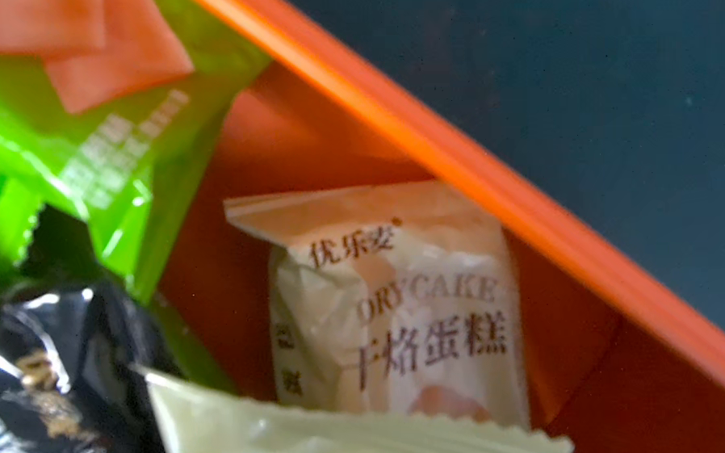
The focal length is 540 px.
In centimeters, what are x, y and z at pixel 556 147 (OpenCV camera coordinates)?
(4.0, -1.6, 12.0)

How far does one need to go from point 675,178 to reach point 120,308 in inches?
4.53

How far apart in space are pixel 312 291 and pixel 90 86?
0.05 m

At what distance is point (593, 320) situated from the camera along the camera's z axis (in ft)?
0.43

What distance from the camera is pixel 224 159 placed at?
0.11 meters

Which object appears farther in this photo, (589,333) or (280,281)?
(589,333)

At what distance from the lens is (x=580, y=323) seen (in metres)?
0.13

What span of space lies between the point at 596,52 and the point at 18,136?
0.11 m

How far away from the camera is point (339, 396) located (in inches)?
3.73

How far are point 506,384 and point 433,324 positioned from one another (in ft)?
0.06

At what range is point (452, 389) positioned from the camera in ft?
0.32

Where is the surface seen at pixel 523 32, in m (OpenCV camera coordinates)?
(0.031, -0.036, 0.112)

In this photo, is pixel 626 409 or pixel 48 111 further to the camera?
pixel 626 409

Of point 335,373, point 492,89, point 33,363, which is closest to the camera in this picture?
point 33,363

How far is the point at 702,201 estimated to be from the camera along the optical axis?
0.13 m

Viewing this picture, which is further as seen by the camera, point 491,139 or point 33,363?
point 491,139

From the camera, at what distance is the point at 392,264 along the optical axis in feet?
0.32

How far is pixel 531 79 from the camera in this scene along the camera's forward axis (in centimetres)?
11.5

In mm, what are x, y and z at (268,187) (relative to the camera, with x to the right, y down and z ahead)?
(-21, -8, 114)

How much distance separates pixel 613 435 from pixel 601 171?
0.05m

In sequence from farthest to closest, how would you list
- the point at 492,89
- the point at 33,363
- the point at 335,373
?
the point at 492,89 > the point at 335,373 > the point at 33,363

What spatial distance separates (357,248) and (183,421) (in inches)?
1.63

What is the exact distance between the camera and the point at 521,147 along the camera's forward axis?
0.12 meters
